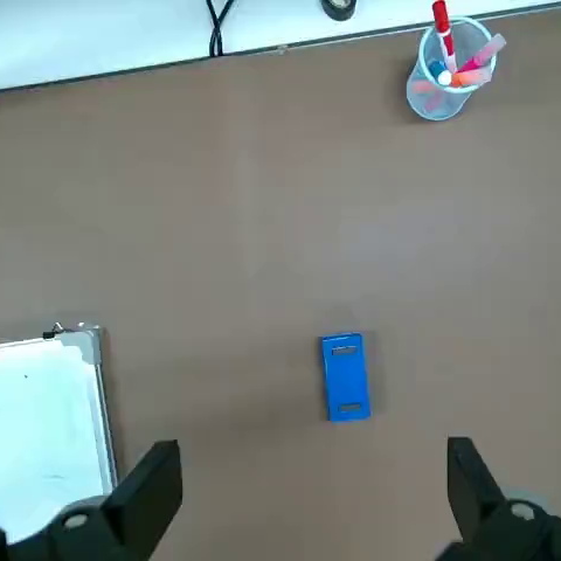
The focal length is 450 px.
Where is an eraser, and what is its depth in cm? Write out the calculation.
Pixel: (345, 379)
Opposite edges: (341, 333), (349, 421)
Size in the image = sqrt((349 - 341)**2 + (421 - 333)**2) = 88 px
True size ~ 11.2 cm
Depth = focal length * true size / size in the image = 450 * 11.2 / 88 = 57.3 cm
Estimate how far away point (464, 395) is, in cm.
60.6
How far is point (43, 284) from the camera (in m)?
0.597
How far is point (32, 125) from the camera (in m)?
0.600
